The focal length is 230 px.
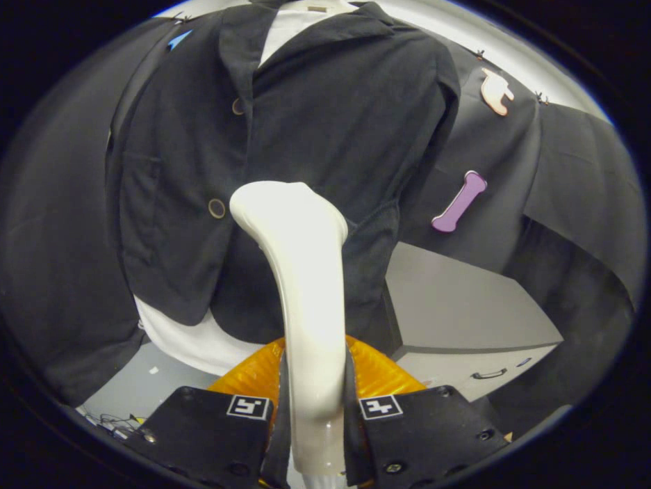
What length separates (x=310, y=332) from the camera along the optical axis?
0.363 ft

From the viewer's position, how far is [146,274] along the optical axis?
23.2 centimetres

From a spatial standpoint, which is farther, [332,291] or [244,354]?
[244,354]

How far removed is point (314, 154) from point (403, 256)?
0.298 m

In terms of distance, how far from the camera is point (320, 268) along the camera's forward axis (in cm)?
12.4

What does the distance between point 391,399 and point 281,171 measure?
21.7cm

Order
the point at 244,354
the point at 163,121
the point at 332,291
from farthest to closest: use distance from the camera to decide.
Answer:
the point at 244,354 > the point at 163,121 > the point at 332,291

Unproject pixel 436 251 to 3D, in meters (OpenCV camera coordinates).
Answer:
(0.461, 0.028, 0.867)

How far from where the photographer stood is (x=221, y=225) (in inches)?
8.56

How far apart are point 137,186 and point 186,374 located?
1.267 meters

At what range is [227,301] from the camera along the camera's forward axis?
251 mm

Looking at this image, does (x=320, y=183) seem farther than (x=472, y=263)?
No

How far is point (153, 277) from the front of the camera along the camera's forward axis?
0.233m

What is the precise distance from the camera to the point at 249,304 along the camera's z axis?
0.841 ft

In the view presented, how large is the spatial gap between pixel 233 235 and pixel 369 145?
176 millimetres

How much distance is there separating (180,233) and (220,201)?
0.225 ft

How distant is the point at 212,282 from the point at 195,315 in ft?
0.225

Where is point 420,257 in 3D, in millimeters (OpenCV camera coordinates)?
(200, 30, 449)

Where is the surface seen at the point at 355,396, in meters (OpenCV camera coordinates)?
(0.013, 0.071, 0.073)

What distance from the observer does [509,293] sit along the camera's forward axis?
41.6 cm

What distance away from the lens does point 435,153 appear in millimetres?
232

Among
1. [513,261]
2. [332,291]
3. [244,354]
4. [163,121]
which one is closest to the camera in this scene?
[332,291]

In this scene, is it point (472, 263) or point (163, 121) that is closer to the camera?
point (163, 121)
